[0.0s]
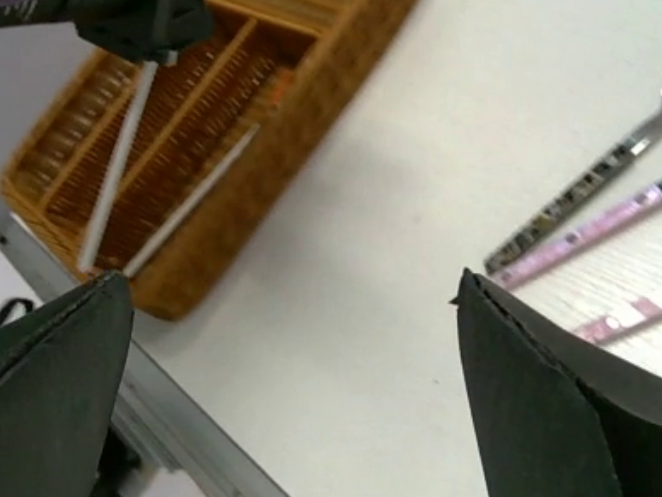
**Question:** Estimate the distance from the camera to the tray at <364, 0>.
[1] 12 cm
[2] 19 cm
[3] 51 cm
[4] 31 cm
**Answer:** [3] 51 cm

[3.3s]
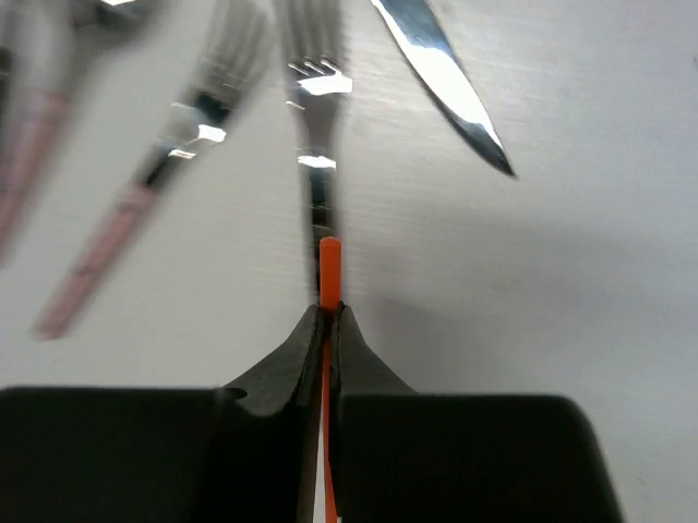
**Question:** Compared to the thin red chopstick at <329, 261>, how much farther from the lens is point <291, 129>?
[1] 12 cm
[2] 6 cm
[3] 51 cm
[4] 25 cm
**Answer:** [2] 6 cm

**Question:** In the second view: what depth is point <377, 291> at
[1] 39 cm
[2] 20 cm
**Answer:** [2] 20 cm

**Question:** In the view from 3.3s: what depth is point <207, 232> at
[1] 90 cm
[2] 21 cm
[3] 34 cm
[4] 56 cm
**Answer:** [2] 21 cm

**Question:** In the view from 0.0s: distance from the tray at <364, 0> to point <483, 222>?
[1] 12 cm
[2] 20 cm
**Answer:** [2] 20 cm

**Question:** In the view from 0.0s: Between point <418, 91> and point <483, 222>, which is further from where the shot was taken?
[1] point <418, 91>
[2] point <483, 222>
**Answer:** [1] point <418, 91>

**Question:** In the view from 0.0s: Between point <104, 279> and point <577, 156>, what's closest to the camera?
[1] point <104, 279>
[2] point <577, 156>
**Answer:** [1] point <104, 279>

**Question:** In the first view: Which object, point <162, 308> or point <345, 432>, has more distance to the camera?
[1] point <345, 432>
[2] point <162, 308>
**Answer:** [2] point <162, 308>

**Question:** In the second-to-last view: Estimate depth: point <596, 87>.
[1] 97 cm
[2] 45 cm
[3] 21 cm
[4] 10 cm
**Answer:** [2] 45 cm

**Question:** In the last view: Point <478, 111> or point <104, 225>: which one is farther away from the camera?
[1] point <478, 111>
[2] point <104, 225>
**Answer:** [2] point <104, 225>

